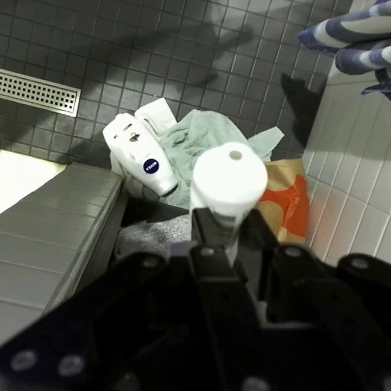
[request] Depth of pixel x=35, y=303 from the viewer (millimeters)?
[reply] 363 millimeters
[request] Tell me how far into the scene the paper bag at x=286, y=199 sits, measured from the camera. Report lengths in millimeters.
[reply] 853 millimeters
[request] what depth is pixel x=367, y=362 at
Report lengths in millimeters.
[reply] 77 millimeters
